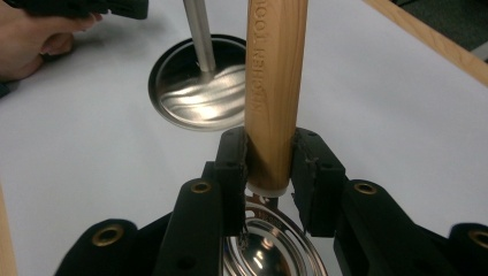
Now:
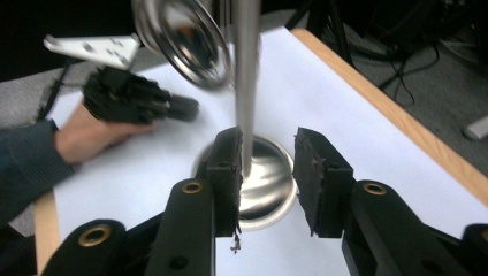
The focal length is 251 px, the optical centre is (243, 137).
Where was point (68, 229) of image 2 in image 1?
[6, 148]
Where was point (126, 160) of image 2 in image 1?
[72, 73]
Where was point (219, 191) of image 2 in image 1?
on the gripper
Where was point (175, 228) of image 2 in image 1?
on the gripper
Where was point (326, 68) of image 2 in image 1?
out of view
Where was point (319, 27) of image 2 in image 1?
out of view
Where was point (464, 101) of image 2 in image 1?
[461, 30]
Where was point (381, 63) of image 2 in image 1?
out of view
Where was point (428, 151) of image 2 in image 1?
[423, 42]
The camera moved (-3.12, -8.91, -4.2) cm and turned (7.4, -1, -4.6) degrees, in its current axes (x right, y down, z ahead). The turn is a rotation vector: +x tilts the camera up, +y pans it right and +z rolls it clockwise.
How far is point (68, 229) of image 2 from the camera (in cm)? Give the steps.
Same point in image 1: (6, 148)
Lens distortion: small
With the camera's turn undone = (6, 148) rotated by (-7.4, 1, 4.6) degrees = (11, 161)
Parallax in y = 161 - 229 = -68 px
Pixels from centre = 161 - 137 = 24 px
Depth = (focal length * move down - pixels from centre * move ahead) / parallax = (251 * (-8.91) - 24 * (-4.2)) / (-68) = (-2236.41 - (-100.8)) / (-68) = -2135.61 / (-68) = 31.4 cm
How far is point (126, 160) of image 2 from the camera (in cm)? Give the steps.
Same point in image 1: (72, 73)
Lens distortion: small
With the camera's turn undone = (72, 73) rotated by (-7.4, 1, 4.6) degrees = (87, 94)
Parallax in y = 94 - 160 = -66 px
Pixels from centre = 94 - 137 = -43 px
Depth = (focal length * move down - pixels from centre * move ahead) / parallax = (251 * (-8.91) - (-43) * (-4.2)) / (-66) = (-2236.41 - 180.6) / (-66) = -2417.01 / (-66) = 36.6 cm
